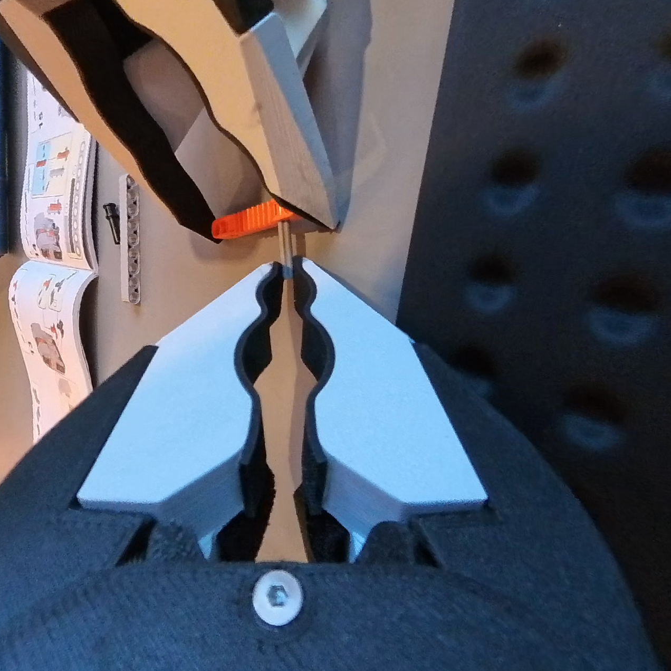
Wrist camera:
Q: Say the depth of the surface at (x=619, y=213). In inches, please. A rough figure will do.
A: About 3 inches from the camera.
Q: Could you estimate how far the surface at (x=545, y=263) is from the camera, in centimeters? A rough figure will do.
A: The depth is 9 centimeters.
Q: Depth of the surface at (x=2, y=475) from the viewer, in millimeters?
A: Roughly 431 millimeters.
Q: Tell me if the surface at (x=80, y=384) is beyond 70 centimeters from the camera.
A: no
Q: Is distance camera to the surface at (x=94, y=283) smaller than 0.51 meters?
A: yes
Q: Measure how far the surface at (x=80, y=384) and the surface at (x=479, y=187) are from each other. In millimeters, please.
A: approx 274 millimeters
